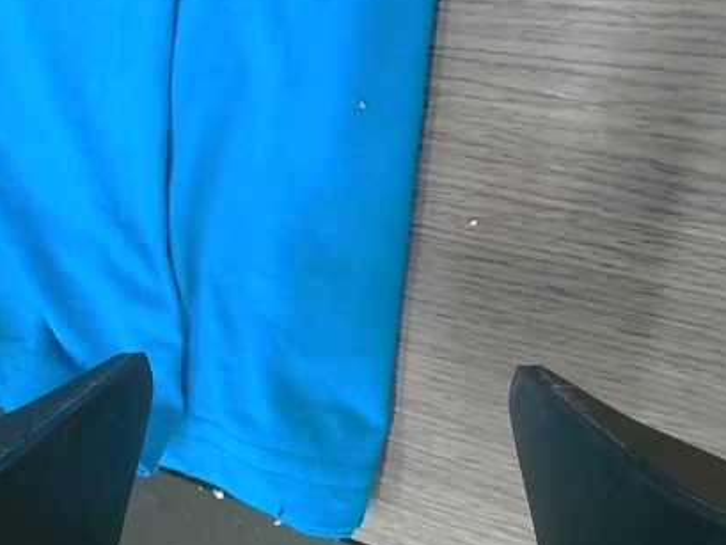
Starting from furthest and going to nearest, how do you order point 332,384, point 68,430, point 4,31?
point 4,31 → point 332,384 → point 68,430

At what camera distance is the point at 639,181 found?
16.7cm

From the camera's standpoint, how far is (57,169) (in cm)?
22.7

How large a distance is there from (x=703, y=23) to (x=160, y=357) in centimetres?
17.6

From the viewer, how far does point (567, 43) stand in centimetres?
16.6

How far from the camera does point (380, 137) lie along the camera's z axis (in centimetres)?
18.4

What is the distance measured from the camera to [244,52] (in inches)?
7.63

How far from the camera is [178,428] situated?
228 millimetres

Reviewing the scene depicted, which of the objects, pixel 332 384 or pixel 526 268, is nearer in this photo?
pixel 526 268

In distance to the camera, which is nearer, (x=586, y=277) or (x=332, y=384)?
(x=586, y=277)

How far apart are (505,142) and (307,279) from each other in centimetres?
6.6

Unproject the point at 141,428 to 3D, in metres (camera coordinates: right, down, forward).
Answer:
(-0.047, 0.033, 0.145)

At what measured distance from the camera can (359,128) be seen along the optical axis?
18.5 cm

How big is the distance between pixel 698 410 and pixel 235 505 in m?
0.148

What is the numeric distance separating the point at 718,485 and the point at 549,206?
0.335 ft

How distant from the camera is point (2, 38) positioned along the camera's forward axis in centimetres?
22.5

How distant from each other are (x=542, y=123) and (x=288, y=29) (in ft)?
0.234

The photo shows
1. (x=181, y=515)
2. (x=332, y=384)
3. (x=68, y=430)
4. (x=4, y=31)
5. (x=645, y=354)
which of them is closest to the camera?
(x=68, y=430)

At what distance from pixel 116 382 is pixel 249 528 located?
125mm

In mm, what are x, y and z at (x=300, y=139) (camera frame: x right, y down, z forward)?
(-17, -36, 192)

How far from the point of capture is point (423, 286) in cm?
19.2

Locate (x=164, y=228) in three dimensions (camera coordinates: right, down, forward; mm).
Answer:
(-62, -14, 216)

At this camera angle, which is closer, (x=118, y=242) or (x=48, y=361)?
(x=118, y=242)
